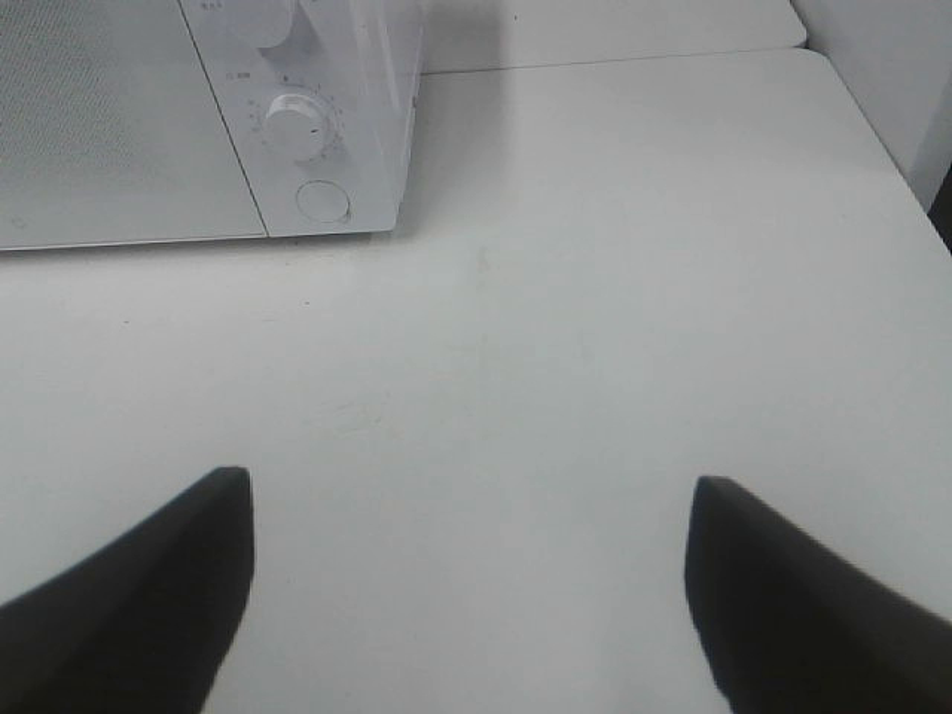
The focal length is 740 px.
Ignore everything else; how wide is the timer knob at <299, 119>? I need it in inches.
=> 1.6 inches
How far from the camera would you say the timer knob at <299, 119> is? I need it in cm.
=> 43.2 centimeters
